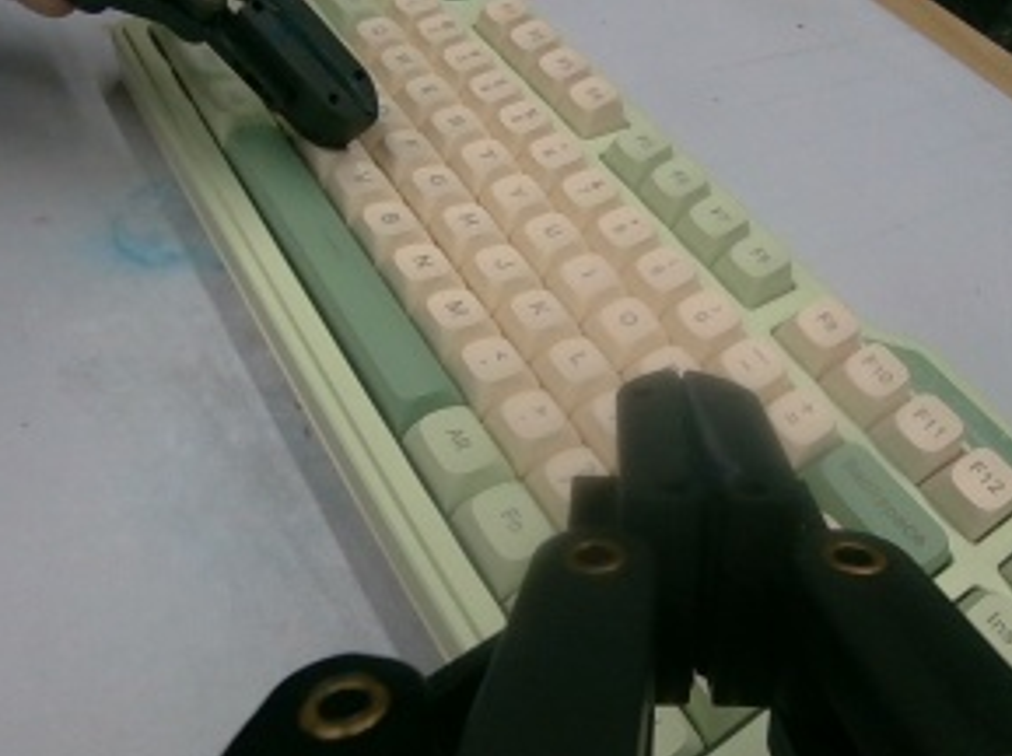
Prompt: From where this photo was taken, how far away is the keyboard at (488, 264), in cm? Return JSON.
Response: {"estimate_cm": 20.5}

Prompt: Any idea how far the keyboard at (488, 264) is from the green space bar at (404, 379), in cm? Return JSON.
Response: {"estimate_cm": 4.4}

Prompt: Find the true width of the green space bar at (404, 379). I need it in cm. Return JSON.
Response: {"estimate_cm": 1.7}

